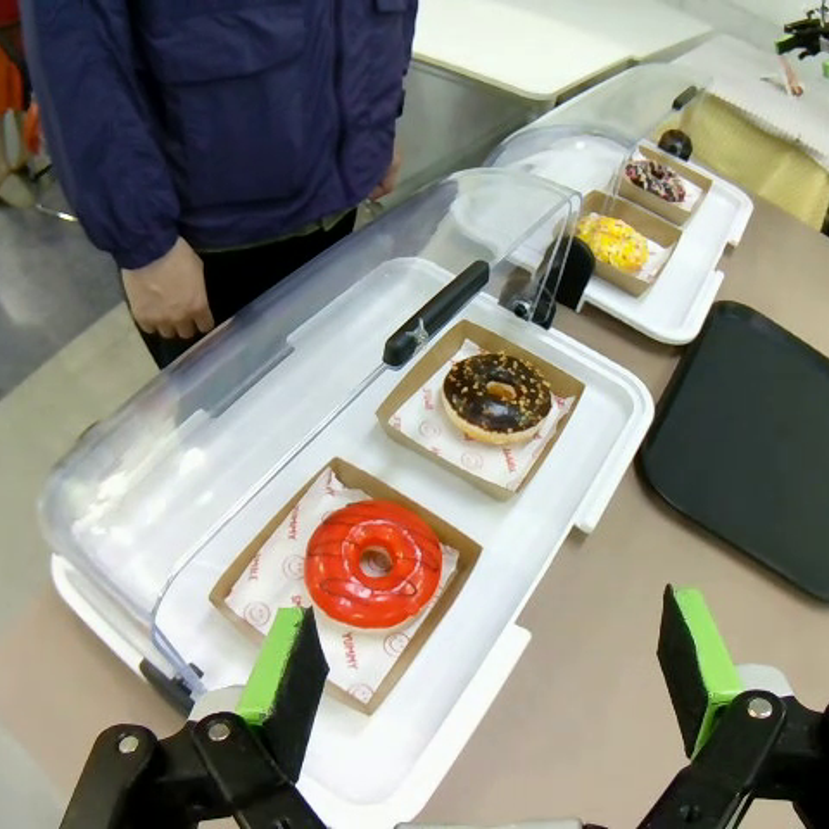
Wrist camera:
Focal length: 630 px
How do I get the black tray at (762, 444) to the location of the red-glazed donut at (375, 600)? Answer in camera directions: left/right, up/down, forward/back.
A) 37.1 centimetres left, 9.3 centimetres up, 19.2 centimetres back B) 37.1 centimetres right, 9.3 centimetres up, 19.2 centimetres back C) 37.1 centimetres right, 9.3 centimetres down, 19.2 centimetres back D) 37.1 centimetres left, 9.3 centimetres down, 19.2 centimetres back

D) 37.1 centimetres left, 9.3 centimetres down, 19.2 centimetres back

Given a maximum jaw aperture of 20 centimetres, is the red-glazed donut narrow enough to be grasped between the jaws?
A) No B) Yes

B) Yes

